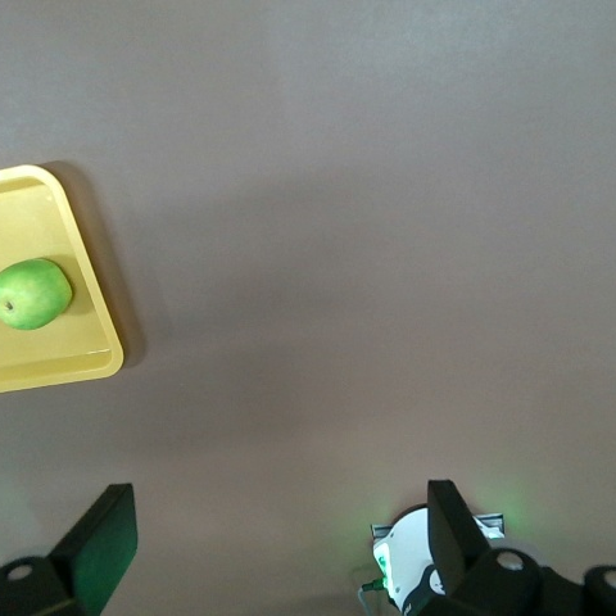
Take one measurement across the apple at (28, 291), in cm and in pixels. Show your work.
Actual span ≈ 7.2 cm
Endpoints: (15, 265), (44, 323)
Span in pixels = √((44 - 15)² + (323 - 265)²) = 65 px
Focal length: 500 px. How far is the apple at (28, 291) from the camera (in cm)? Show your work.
Depth = focal length · actual span / span in pixels = 500 · 7.2 / 65 = 55.4 cm
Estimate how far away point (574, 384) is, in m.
0.609
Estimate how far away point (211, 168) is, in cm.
54.0
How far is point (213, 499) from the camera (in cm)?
72.9
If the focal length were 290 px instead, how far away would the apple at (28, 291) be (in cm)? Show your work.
Depth = focal length · actual span / span in pixels = 290 · 7.2 / 65 = 32.1 cm
